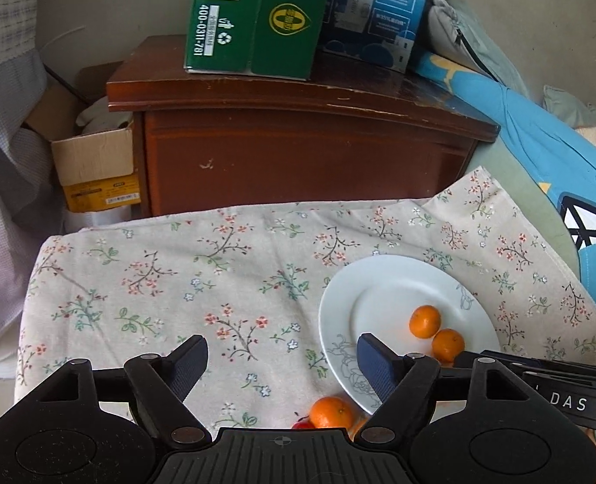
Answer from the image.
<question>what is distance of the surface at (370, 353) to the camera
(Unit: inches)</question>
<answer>That's 5.0 inches.</answer>
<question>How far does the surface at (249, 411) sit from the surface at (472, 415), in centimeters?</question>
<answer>Looks like 19.9 centimeters.</answer>
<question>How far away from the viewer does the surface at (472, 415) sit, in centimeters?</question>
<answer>I'd say 6.0 centimeters.</answer>
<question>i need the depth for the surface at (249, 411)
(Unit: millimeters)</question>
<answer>The surface at (249, 411) sits about 221 millimeters away.</answer>
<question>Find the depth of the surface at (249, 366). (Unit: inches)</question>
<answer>9.8 inches.</answer>
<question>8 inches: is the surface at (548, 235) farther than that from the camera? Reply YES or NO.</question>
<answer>YES</answer>
